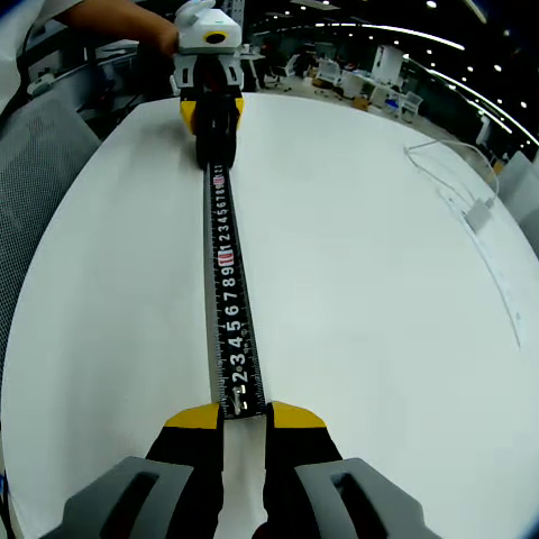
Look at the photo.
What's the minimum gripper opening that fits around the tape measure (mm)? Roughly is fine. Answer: 22
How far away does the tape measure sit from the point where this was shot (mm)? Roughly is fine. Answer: 117
